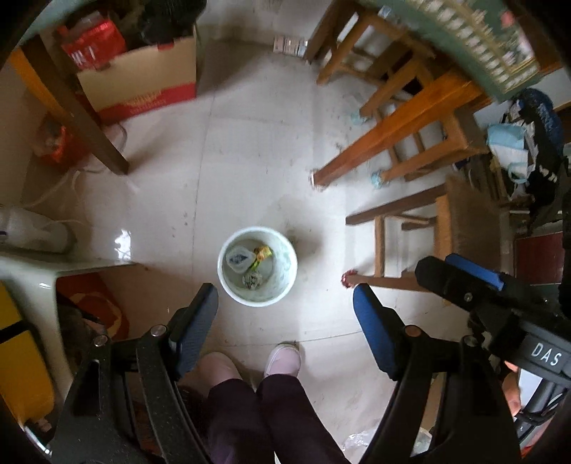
Query: Which is farther from the spot the photo was taken from, pixel [151, 393] or pixel [369, 261]?
Result: pixel [369, 261]
Query: 4 centimeters: is pixel [412, 335] farther than that from the camera? True or false?
Result: true
Query: Tell me the distance between the camera and pixel [237, 338]. Use centimetres. Leave out the unit.
Result: 60.0
Query: Estimate depth: pixel [356, 53]. Use centimetres. Leave out the unit.
Result: 77.5
